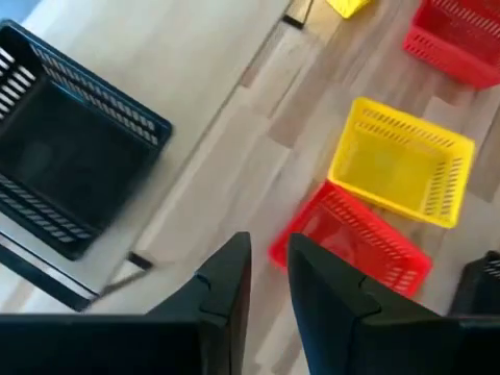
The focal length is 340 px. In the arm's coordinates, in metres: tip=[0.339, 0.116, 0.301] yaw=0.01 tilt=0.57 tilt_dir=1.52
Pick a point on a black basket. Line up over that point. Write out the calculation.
Black basket: at (27, 128)
Spot straight below the gripper: (244, 262)
Offset right in the image ≈ -0.190 m
Offset up in the image ≈ 0.111 m
Image right, in the arm's axes = (cos(yaw), sin(yaw)) = (cos(0.01), sin(0.01)) = (1.000, 0.010)
Image up, in the arm's axes = (-sin(yaw), cos(yaw)) = (-0.010, 1.000)
Move = offset right * image right + offset up * image up = -0.190 * (1.000, 0.010) + 0.111 * (-0.010, 1.000) = (-0.191, 0.109) m
New position = tip + move = (0.339, 0.116) + (-0.191, 0.109) = (0.148, 0.225) m
Length of the move = sqrt((-0.191)^2 + 0.109^2) = 0.220 m
Lined up already (within 0.02 m)? 0.220 >= 0.02, so no
